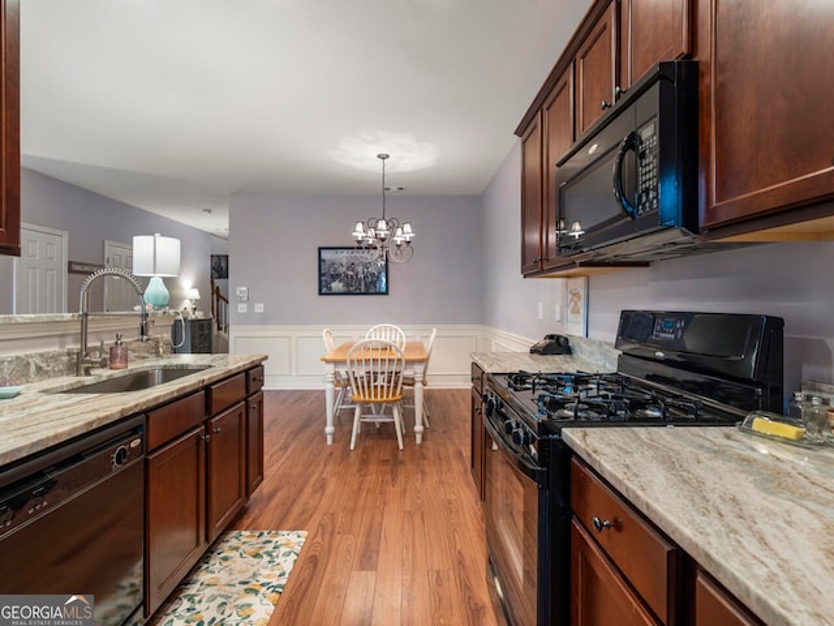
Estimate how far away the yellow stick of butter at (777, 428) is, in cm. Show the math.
Opposite edges: (751, 421), (803, 435)
Real span: about 12.3 cm
Span in the image = sqrt((803 - 751)^2 + (435 - 421)^2) = 54 px
Focal length: about 410 px
Depth = focal length * real span / span in the image = 410 * 12.3 / 54 = 93.4 cm
